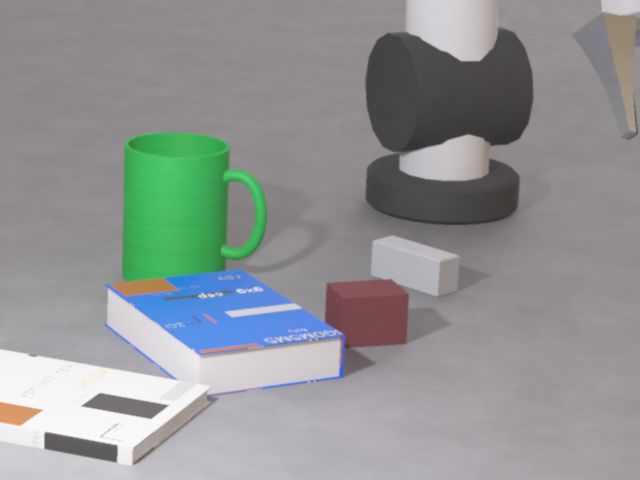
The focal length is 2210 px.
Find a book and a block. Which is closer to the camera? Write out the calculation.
Book: pixel (224, 332), depth ≈ 160.0 cm
Block: pixel (415, 266), depth ≈ 182.1 cm
Depths: 160.0 < 182.1
Closer to the camera: book
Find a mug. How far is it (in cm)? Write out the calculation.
Pixel: (181, 206)
Endpoints: (123, 207), (266, 207)
Apparent span = 266 − 123 = 143 px
Actual span ≈ 11.7 cm
Distance = focal length × actual span ÷ apparent span = 2210 × 11.7 ÷ 143 = 180.8 cm
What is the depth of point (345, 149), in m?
2.278
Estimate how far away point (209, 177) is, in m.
1.780
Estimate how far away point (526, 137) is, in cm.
236.4
